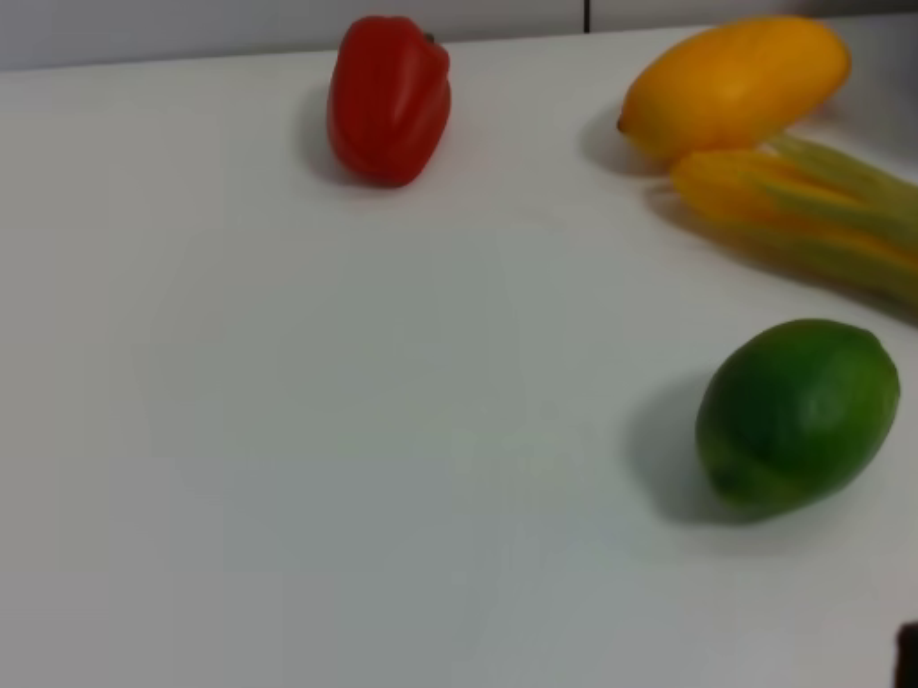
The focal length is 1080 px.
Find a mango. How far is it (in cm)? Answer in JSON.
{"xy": [736, 84], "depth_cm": 51.6}
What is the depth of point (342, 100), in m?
0.540
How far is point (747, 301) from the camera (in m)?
0.500
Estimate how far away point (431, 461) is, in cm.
45.4
